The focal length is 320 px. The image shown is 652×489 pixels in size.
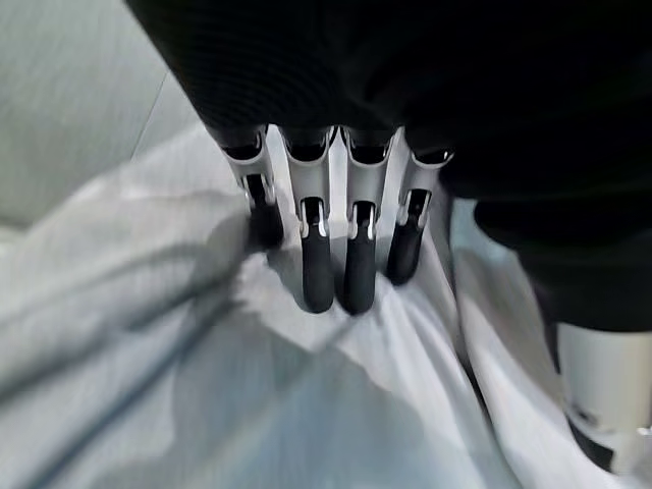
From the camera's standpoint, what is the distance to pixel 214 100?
69 mm

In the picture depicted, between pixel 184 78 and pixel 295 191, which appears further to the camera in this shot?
pixel 295 191

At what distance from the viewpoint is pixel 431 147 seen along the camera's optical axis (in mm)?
64

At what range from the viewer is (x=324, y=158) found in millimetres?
116

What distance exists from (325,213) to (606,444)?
11.1 centimetres

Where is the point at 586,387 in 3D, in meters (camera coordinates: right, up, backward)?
(0.059, -0.029, -0.074)

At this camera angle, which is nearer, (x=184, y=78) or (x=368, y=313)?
(x=184, y=78)

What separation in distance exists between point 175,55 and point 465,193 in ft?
0.20

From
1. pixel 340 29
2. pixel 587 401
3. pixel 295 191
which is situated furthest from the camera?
pixel 295 191

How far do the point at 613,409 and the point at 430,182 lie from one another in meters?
0.08

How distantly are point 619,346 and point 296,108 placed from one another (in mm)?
82

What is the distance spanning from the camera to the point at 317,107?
67mm

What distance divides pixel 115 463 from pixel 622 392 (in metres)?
0.13

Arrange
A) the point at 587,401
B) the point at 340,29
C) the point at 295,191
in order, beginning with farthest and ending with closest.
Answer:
1. the point at 295,191
2. the point at 587,401
3. the point at 340,29

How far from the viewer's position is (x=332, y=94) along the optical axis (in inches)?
2.49

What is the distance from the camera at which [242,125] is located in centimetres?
8.0

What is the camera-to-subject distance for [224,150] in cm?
10.4

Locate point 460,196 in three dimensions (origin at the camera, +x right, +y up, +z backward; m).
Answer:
(0.027, 0.014, -0.068)

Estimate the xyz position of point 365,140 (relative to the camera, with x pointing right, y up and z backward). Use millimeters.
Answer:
(10, 38, -98)

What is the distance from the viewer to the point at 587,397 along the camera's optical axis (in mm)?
75

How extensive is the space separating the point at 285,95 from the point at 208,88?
0.02 metres

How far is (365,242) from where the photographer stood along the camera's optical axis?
13.2 centimetres
